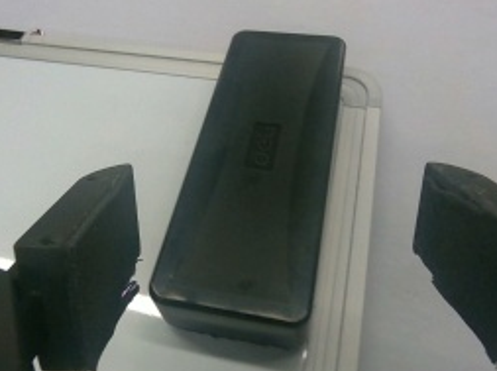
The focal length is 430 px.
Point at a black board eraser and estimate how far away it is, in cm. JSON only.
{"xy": [234, 277], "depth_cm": 12.8}
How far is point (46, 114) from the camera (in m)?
0.210
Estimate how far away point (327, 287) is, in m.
0.153
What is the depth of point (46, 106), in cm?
21.2
